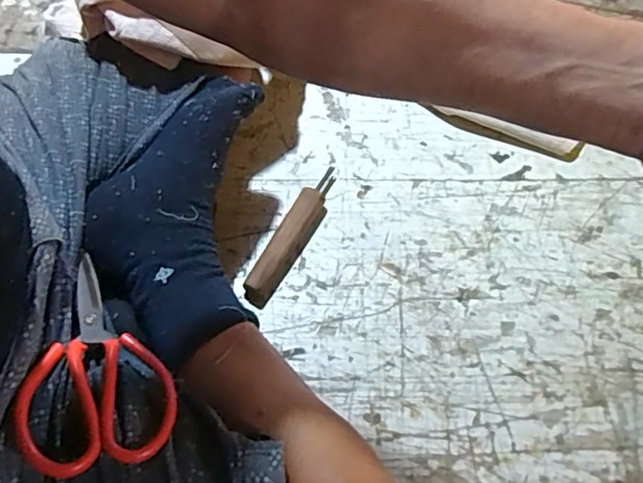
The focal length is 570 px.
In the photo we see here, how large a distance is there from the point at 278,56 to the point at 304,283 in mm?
327

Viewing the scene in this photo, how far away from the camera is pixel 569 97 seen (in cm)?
29.4

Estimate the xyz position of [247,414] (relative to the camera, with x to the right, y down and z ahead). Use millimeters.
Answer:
(-53, 125, 414)

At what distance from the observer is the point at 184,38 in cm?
55.8

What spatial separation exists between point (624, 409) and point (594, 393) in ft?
0.10

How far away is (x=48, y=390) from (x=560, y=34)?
1.300 ft

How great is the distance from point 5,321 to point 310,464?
22.4 centimetres

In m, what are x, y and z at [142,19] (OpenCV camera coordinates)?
(-0.171, -0.212, 0.536)

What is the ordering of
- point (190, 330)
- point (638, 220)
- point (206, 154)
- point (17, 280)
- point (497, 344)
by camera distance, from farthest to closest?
point (638, 220) → point (497, 344) → point (206, 154) → point (190, 330) → point (17, 280)

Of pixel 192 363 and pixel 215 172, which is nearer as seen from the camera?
pixel 192 363

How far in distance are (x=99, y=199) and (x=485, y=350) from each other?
407mm

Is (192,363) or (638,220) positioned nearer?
(192,363)

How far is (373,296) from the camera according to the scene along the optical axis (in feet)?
2.03

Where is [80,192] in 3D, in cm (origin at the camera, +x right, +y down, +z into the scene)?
(-21.2, -4.3, 49.4)

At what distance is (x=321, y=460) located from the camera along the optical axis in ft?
1.30

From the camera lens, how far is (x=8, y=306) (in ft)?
1.20

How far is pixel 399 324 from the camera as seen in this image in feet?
1.99

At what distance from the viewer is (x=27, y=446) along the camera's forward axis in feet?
1.21

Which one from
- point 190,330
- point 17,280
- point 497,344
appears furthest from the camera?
point 497,344

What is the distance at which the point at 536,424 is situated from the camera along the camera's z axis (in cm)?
56.8

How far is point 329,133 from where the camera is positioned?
0.73 metres

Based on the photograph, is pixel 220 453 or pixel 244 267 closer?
pixel 220 453

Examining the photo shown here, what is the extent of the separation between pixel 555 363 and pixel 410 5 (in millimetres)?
438
